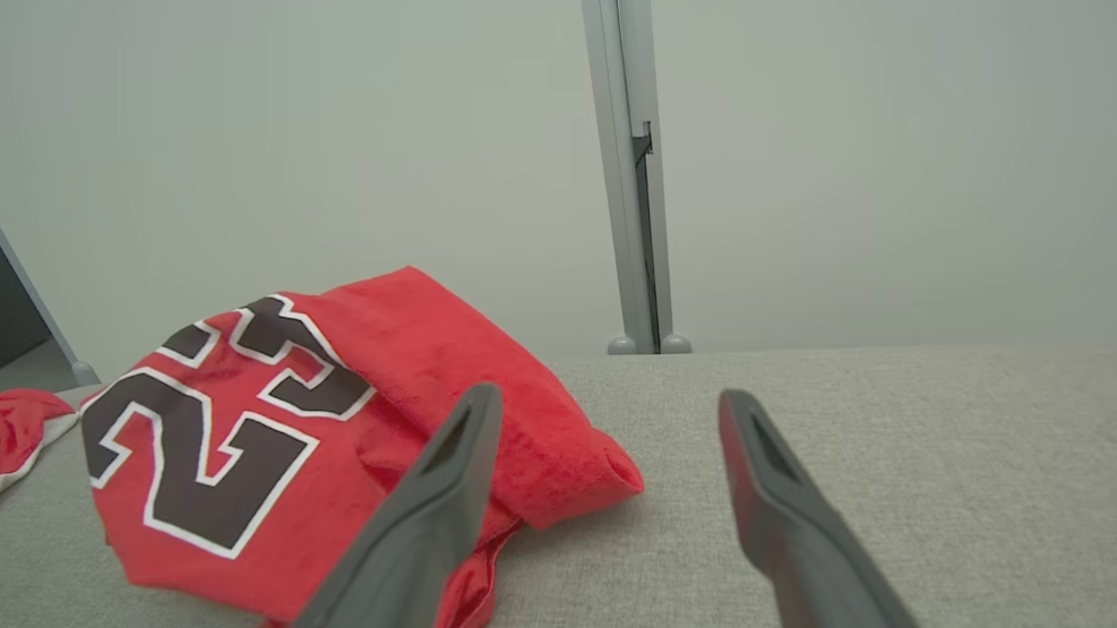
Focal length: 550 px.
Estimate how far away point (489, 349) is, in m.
0.235
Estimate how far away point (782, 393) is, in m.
0.343
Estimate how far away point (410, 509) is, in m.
0.077
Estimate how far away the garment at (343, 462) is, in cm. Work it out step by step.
Real span ≈ 14.0 cm
Endpoints: (193, 592), (499, 329)
Apparent span = √((499 - 193)² + (592 - 329)²) = 403 px
Distance from the camera = focal length · real span / apparent span = 550 · 14.0 / 403 = 19.1 cm
